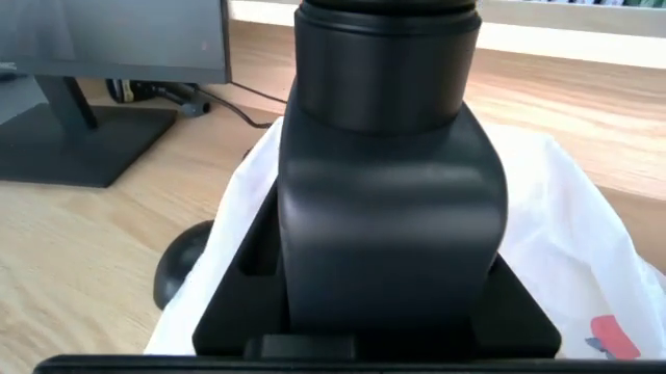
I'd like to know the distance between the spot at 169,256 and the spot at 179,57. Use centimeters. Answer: About 21.1 cm.
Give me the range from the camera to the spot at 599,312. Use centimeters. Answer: 20.7 cm.
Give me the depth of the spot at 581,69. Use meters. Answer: Depth: 0.330 m.
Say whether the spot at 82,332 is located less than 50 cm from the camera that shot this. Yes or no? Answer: yes
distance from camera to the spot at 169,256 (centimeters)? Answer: 28.2 cm, roughly.
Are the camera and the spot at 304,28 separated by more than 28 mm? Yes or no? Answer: yes
